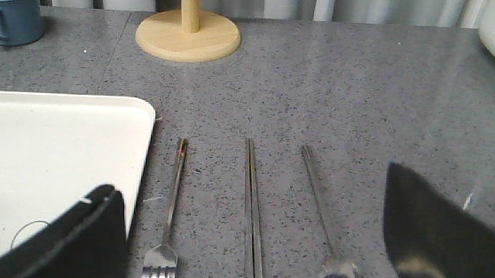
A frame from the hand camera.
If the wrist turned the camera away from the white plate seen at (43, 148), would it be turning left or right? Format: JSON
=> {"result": "right"}
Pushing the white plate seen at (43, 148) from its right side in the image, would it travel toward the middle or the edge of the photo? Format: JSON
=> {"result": "the edge"}
